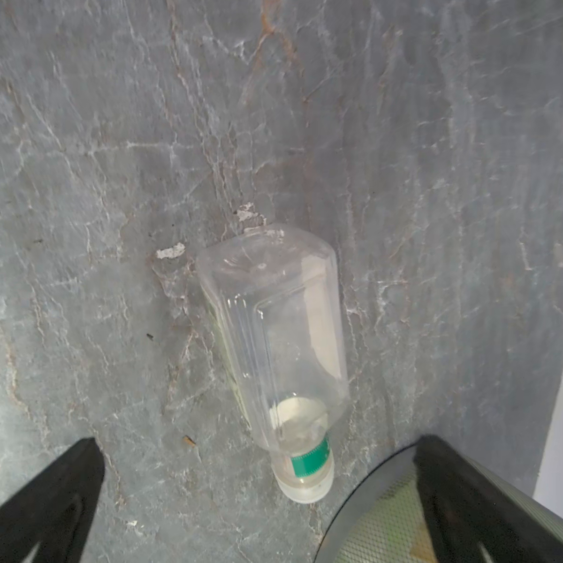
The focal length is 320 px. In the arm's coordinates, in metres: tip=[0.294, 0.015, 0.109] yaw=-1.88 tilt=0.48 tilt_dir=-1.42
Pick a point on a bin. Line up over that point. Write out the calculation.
Bin: at (375, 531)
Where the gripper would land: (173, 329)
Offset right in the picture ≈ 0.140 m
Offset up in the picture ≈ -0.175 m
Picture right, in the arm's axes = (cos(yaw), sin(yaw)) = (cos(-1.88), sin(-1.88)) = (-0.304, -0.953)
Picture up, in the arm's axes = (-sin(yaw), cos(yaw)) = (0.953, -0.304)
Move = offset right × picture right + offset up × picture up = 0.140 × (-0.304, -0.953) + (-0.175) × (0.953, -0.304) = (-0.209, -0.080) m
Target = tip + move = (0.294, 0.015) + (-0.209, -0.080) = (0.085, -0.065) m
Distance to move = √((-0.209)² + (-0.080)²) = 0.224 m
Lined up before the move (within 0.02 m)? 0.224 ≥ 0.02, so no
